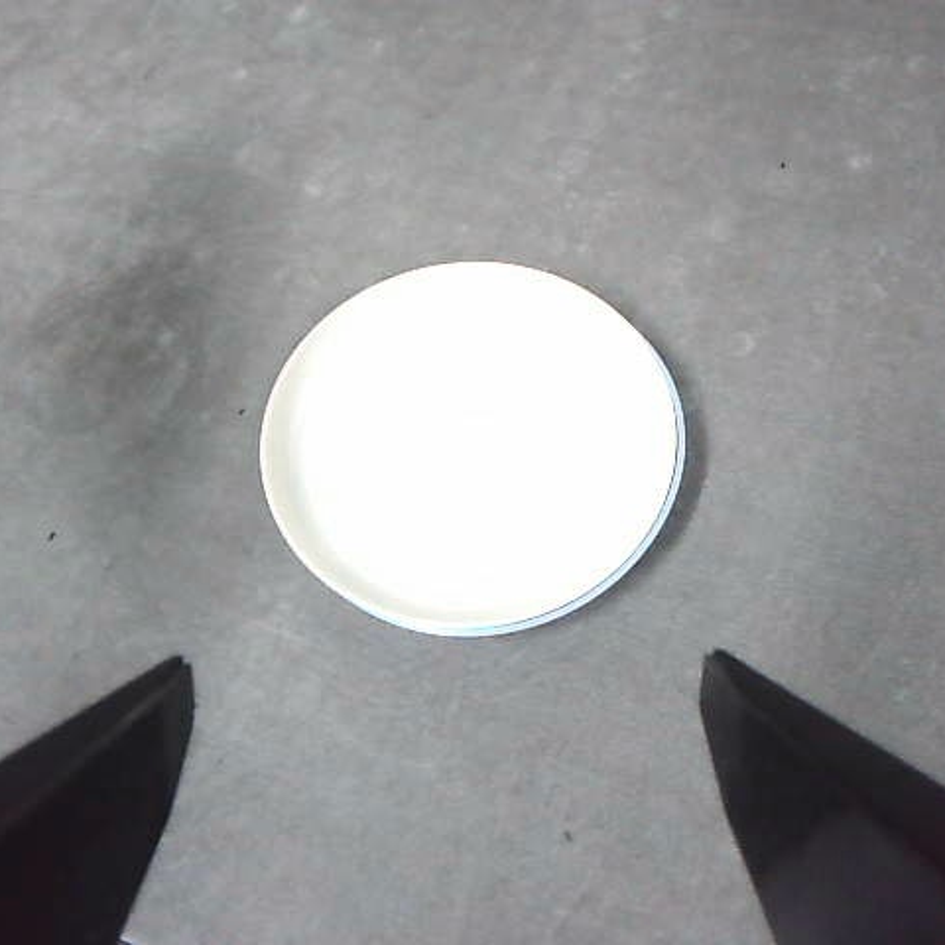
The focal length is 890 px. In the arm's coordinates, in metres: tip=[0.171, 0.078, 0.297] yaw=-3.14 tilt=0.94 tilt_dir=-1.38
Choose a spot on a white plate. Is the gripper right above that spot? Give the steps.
White plate: pixel (473, 432)
Spot straight below the gripper: (612, 901)
Error right in the image ≈ -0.051 m
Error up in the image ≈ 0.221 m
Image right, in the arm's axes = (cos(yaw), sin(yaw)) = (cos(-3.14), sin(-3.14)) = (-1.000, -0.002)
Image up, in the arm's axes = (-sin(yaw), cos(yaw)) = (0.002, -1.000)
Move = error right × image right + error up × image up = -0.051 × (-1.000, -0.002) + 0.221 × (0.002, -1.000) = (0.051, -0.221) m
Goal = tip + move = (0.171, 0.078) + (0.051, -0.221) = (0.222, -0.143) m
Length of the move = √(0.051² + (-0.221)²) = 0.227 m
Lined up (within 0.02 m)? 0.227 ≥ 0.02, so no
